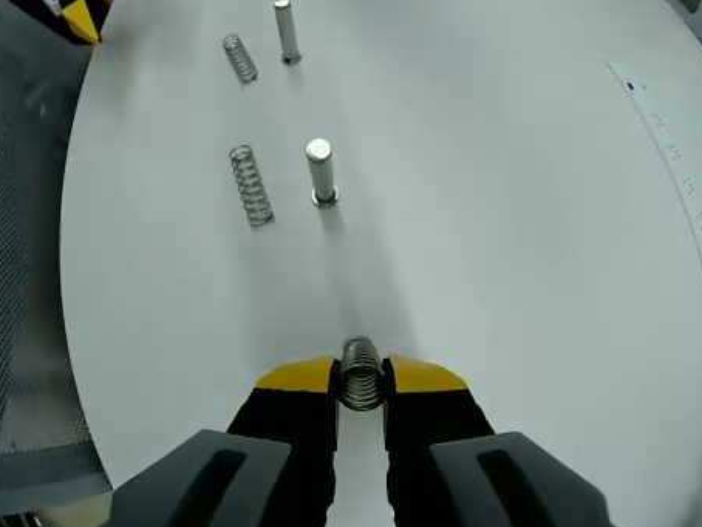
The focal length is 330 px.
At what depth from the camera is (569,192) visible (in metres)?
0.20

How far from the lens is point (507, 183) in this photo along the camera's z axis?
0.653 feet

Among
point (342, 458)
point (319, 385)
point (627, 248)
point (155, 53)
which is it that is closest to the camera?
point (319, 385)

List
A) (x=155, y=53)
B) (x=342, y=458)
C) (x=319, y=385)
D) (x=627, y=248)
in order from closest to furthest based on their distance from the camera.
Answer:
(x=319, y=385) → (x=342, y=458) → (x=627, y=248) → (x=155, y=53)

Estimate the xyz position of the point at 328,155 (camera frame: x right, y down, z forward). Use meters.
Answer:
(-0.010, -0.048, 0.139)

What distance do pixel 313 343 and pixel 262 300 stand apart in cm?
3.8

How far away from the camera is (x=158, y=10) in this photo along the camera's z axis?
0.783 feet

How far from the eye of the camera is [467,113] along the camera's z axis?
0.688 feet

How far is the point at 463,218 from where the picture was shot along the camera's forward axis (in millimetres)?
194

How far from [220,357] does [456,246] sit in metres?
0.15

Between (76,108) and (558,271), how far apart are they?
0.44m

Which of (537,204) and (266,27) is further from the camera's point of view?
(266,27)

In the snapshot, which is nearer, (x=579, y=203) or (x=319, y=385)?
(x=319, y=385)

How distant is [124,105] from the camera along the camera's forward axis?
8.29 inches

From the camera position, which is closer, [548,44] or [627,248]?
[627,248]

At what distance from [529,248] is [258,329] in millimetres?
174

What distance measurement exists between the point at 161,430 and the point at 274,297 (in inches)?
4.72

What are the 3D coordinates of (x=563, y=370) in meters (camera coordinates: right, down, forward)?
(0.138, 0.075, 0.175)

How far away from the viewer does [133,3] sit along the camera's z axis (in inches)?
9.64

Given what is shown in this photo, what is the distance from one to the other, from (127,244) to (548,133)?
322mm

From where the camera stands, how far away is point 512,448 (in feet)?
0.18

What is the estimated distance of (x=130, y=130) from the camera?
0.20 metres

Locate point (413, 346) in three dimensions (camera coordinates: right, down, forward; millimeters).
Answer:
(35, 48, 178)
